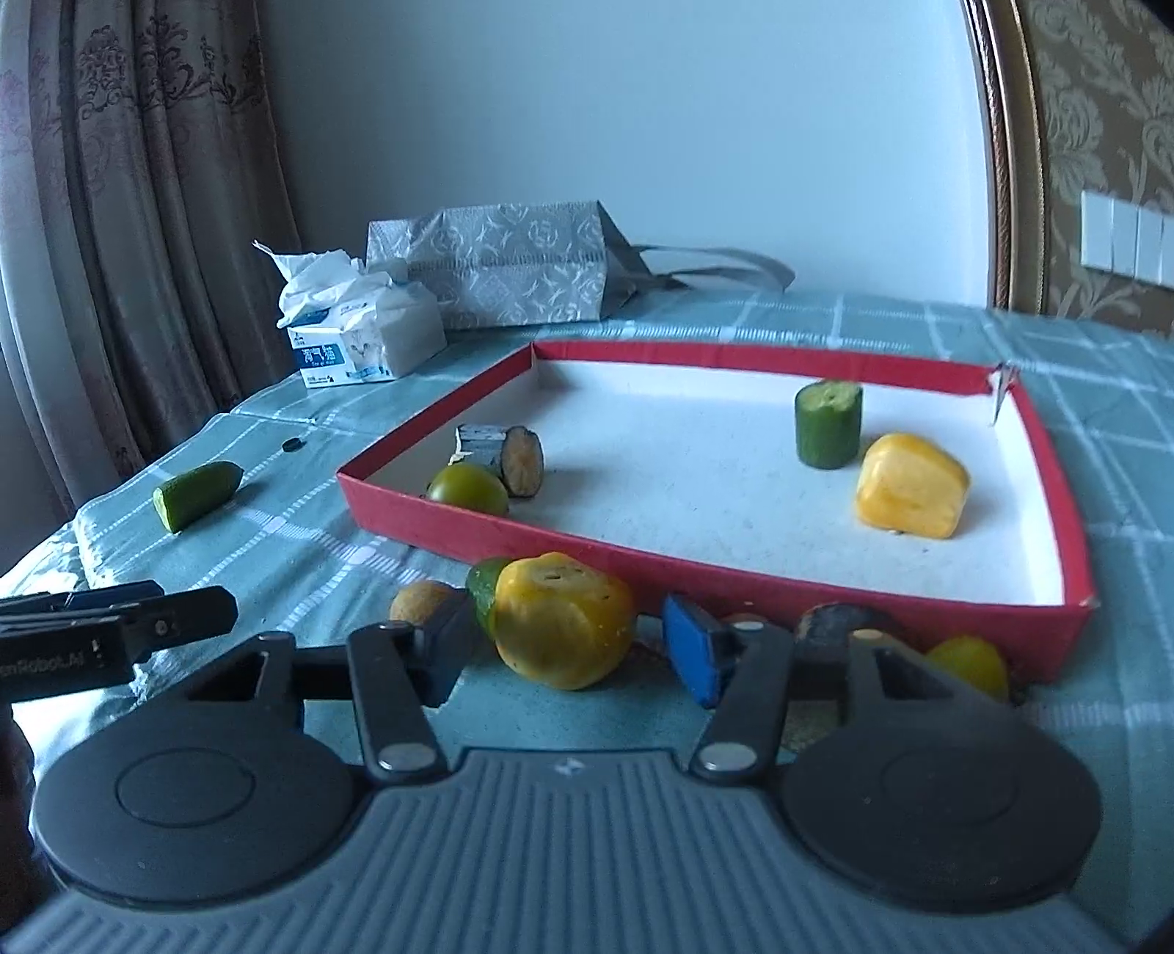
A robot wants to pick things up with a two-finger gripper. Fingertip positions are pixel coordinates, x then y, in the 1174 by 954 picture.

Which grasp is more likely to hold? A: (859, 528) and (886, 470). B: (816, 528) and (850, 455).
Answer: A

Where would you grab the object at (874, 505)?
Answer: [[839, 488], [982, 514]]

